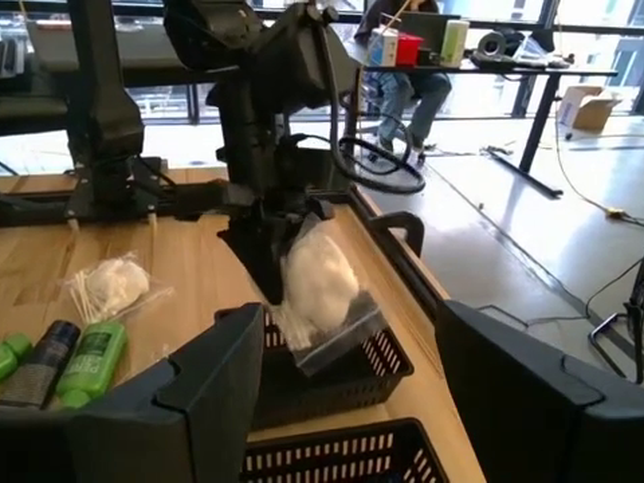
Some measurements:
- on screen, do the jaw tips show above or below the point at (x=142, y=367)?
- In the picture, the jaw tips are above the point at (x=142, y=367).
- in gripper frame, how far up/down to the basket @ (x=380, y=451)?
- It's 7.8in down in the gripper's frame.
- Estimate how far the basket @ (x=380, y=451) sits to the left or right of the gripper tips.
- 1.4in to the right, more or less.
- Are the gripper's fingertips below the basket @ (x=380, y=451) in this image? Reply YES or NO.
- NO.
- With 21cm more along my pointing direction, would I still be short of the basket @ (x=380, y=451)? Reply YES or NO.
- NO.
